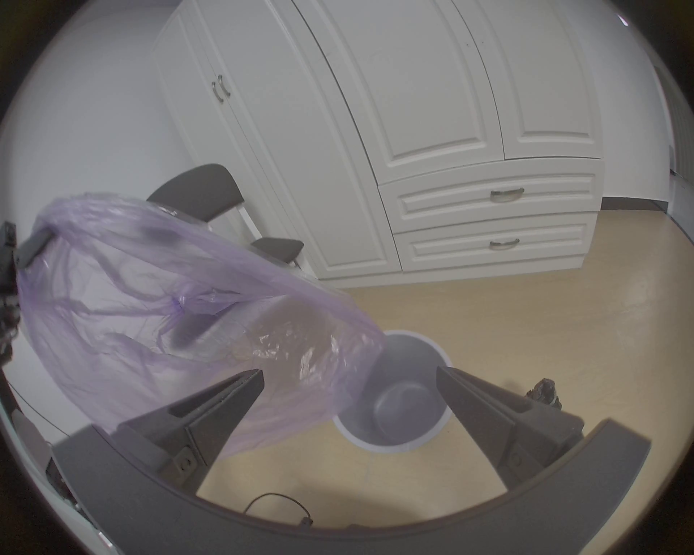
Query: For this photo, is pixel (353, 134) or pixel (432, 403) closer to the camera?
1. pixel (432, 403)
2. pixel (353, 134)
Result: 1
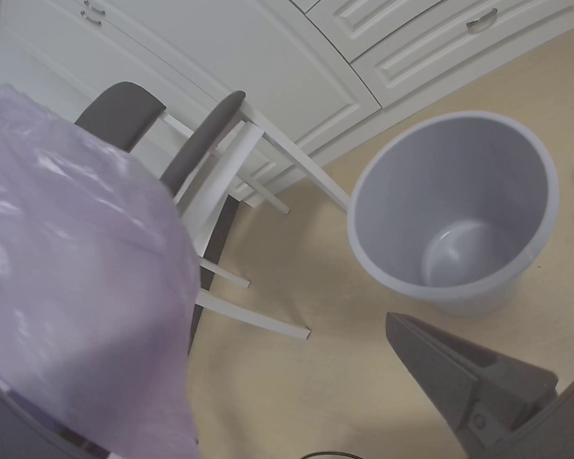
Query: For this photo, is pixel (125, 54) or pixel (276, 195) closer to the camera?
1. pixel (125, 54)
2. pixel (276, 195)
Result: 1
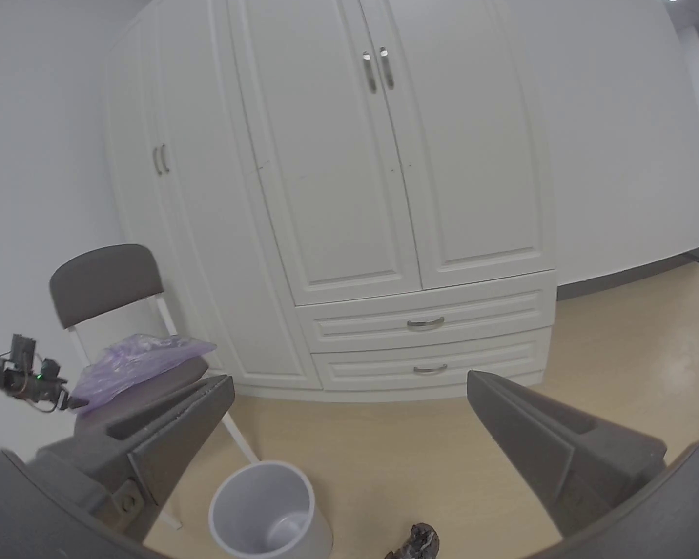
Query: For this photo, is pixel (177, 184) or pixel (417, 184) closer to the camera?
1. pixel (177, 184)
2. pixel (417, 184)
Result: 2
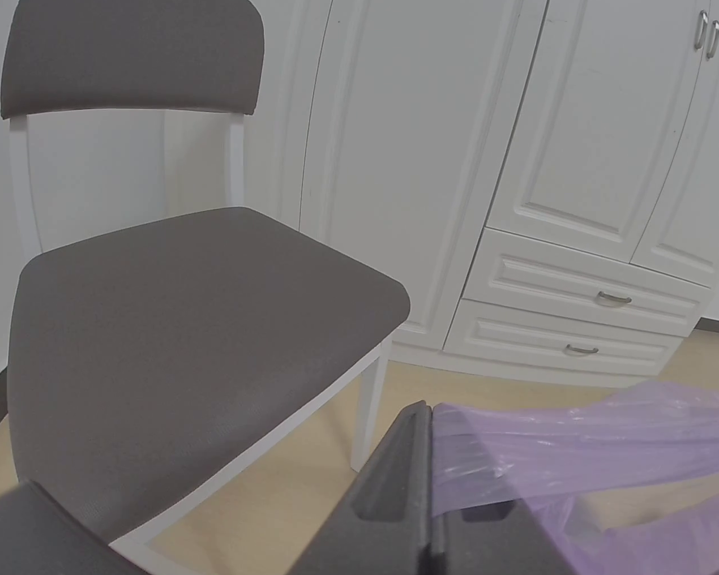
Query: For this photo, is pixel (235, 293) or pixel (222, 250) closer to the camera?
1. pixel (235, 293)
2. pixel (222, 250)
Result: 1
